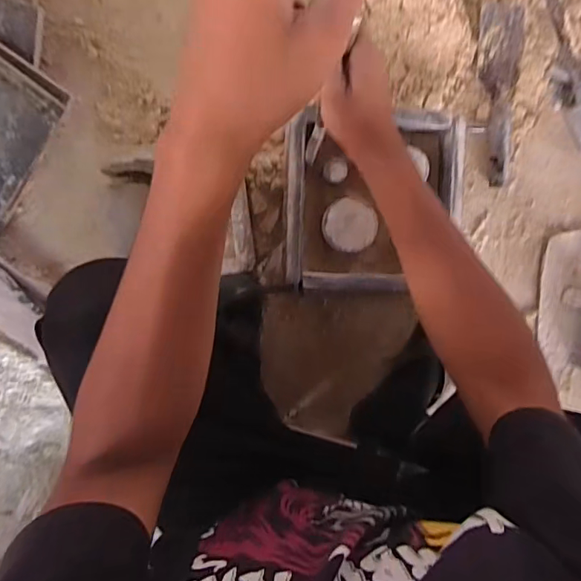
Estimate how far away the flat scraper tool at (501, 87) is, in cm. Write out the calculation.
Edges: (503, 2), (491, 185)
True span across the view: about 29.2 cm
Apparent span = sqrt((503 - 491)^2 + (185 - 2)^2) = 183 px
Focal length: about 470 px
Distance = focal length * true span / apparent span = 470 * 29.2 / 183 = 75.0 cm
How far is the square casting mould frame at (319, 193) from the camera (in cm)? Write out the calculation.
Edges: (397, 110), (397, 291)
True span across the view: about 25.8 cm
Apparent span = 291 - 110 = 181 px
Distance = focal length * true span / apparent span = 470 * 25.8 / 181 = 67.0 cm
